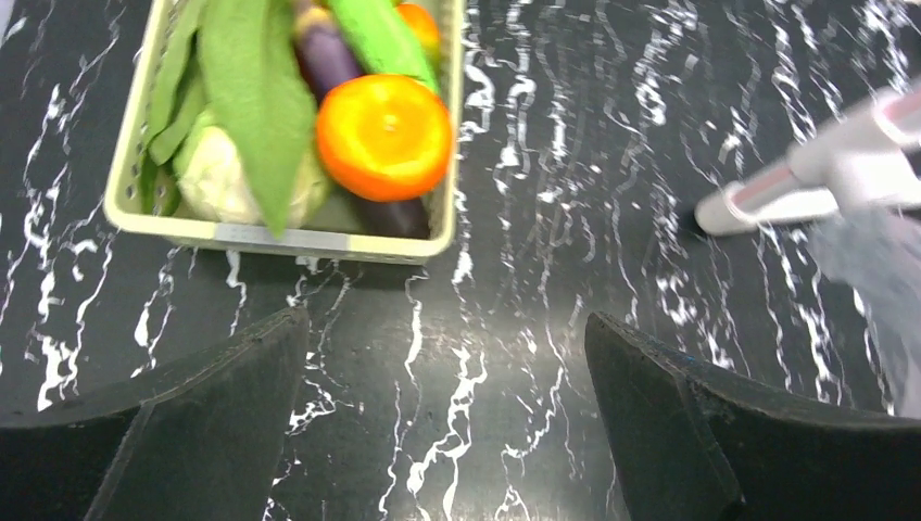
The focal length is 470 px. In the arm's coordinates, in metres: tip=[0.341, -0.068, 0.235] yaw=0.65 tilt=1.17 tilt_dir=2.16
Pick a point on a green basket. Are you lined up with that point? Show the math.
Green basket: pixel (337, 239)
Spot straight below the gripper: (405, 370)
Gap right in the picture ≈ -0.048 m
Gap up in the picture ≈ 0.072 m
Picture right, in the arm's axes = (cos(yaw), sin(yaw)) = (cos(0.65), sin(0.65)) = (0.796, 0.605)
Picture up, in the arm's axes = (-sin(yaw), cos(yaw)) = (-0.605, 0.796)
Move = gap right × picture right + gap up × picture up = -0.048 × (0.796, 0.605) + 0.072 × (-0.605, 0.796) = (-0.082, 0.028) m
Target = tip + move = (0.341, -0.068) + (-0.082, 0.028) = (0.259, -0.040) m
Distance to move = √((-0.082)² + 0.028²) = 0.087 m
Lined up (within 0.02 m)? 0.087 ≥ 0.02, so no
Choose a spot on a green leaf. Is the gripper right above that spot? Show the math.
Green leaf: pixel (260, 100)
Spot straight below the gripper: (405, 370)
Gap right in the picture ≈ -0.096 m
Gap up in the picture ≈ 0.146 m
Picture right, in the arm's axes = (cos(yaw), sin(yaw)) = (cos(0.65), sin(0.65)) = (0.796, 0.605)
Picture up, in the arm's axes = (-sin(yaw), cos(yaw)) = (-0.605, 0.796)
Move = gap right × picture right + gap up × picture up = -0.096 × (0.796, 0.605) + 0.146 × (-0.605, 0.796) = (-0.165, 0.058) m
Target = tip + move = (0.341, -0.068) + (-0.165, 0.058) = (0.176, -0.010) m
Distance to move = √((-0.165)² + 0.058²) = 0.175 m
Lined up (within 0.02 m)? 0.175 ≥ 0.02, so no
